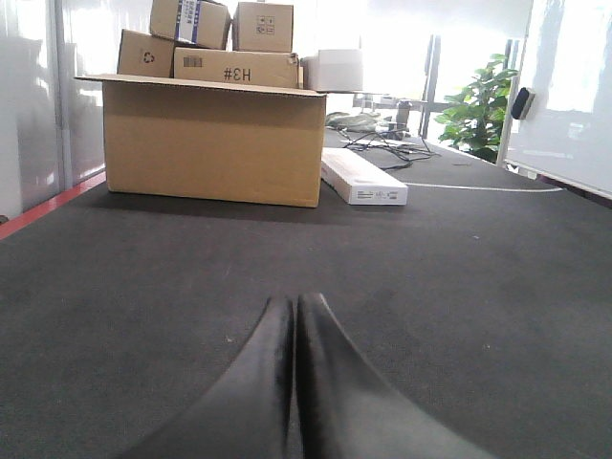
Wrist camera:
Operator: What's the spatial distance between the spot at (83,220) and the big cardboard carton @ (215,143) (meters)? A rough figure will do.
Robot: about 0.29m
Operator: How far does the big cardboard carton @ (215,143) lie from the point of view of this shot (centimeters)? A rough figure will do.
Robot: about 96cm
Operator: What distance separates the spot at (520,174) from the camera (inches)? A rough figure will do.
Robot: about 68in
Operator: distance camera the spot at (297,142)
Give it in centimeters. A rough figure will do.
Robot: about 96cm
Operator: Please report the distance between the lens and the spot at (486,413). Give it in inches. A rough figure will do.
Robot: about 16in
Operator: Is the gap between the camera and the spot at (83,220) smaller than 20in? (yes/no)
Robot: no
